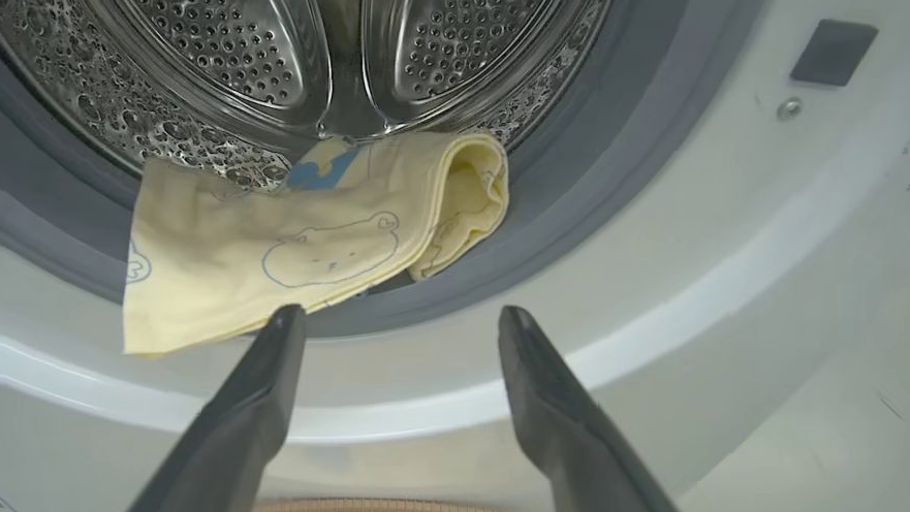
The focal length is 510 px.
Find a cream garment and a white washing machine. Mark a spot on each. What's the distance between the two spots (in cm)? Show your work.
Cream garment: pixel (383, 208), depth ≈ 27.9 cm
White washing machine: pixel (755, 151), depth ≈ 20.1 cm
Offset across the image ≈ 15.3 cm
Depth offset = 27.9 - 20.1 = 7.8 cm
Total distance = √(offset across the image² + depth offset²) = √(15.3² + 7.8²) = 17.2 cm
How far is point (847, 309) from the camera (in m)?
0.241
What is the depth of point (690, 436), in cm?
32.0
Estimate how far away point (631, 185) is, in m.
0.211
